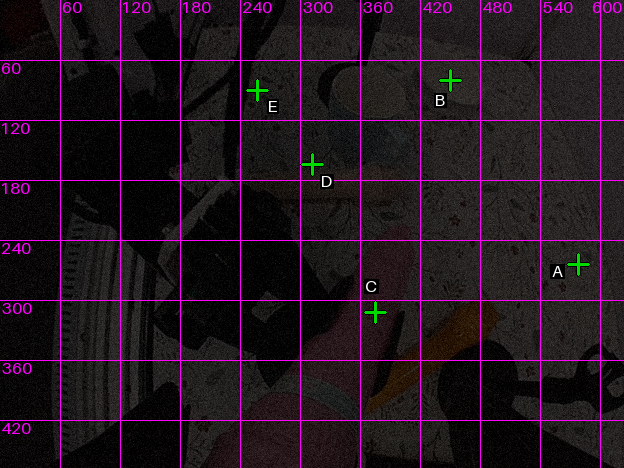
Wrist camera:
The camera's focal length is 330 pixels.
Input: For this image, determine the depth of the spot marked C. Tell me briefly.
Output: That's 5.6 inches.
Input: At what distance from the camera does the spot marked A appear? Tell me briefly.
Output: That's 16.4 inches.
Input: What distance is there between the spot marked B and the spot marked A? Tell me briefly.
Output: Estimated: 14.4 inches.
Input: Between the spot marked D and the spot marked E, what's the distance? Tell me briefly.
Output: It comes to 6.1 inches.
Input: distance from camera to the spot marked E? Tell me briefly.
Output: Roughly 18.4 inches from the viewpoint.
